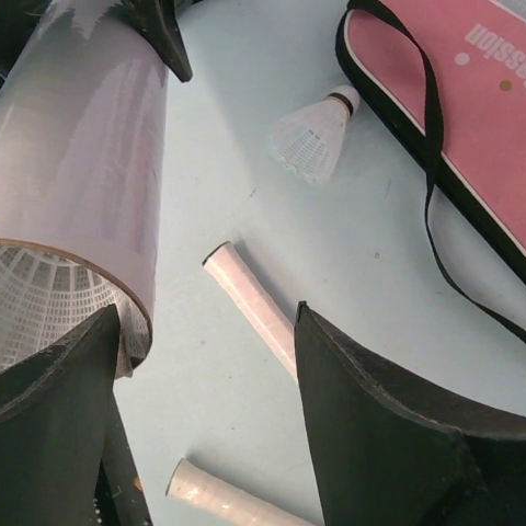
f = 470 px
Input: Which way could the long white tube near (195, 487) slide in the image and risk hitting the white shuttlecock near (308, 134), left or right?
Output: right
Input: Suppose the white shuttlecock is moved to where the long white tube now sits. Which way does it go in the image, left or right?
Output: left
